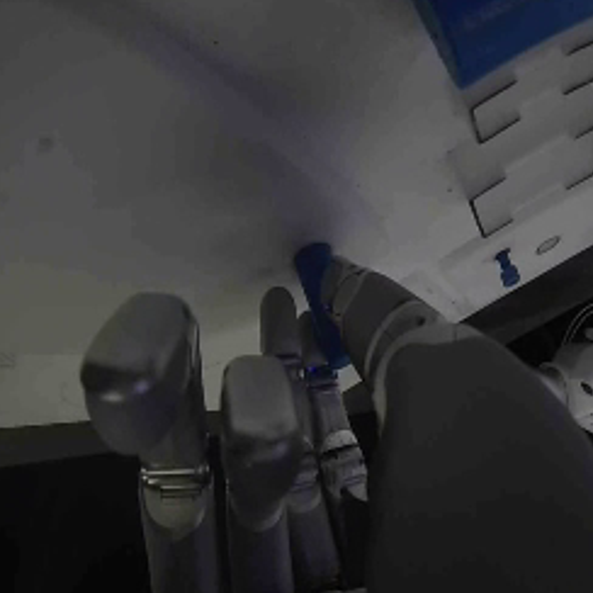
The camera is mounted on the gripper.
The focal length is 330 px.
<question>What's the range from the camera to point (x=484, y=297)?</question>
<answer>282 mm</answer>
<question>What's the range from the camera to point (x=487, y=287)?</question>
<answer>260 mm</answer>
<question>What's the range from the camera to point (x=278, y=273)?</question>
<answer>138 mm</answer>
<question>What's the range from the camera to point (x=419, y=69)?</question>
<answer>89 mm</answer>
<question>What's the range from the camera to point (x=336, y=98)?</question>
<answer>93 mm</answer>
<question>What's the range from the camera to point (x=450, y=212)?</question>
<answer>157 mm</answer>
<question>How far is point (x=557, y=222) from me, looking through this camera?</question>
<answer>179 mm</answer>
